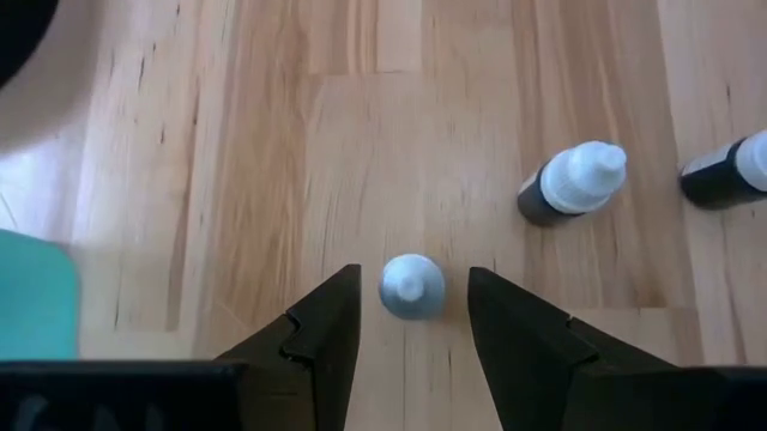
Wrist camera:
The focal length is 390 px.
fingers to the small white-capped food coloring bottle how far
Report lengths in cm. 0.7 cm.
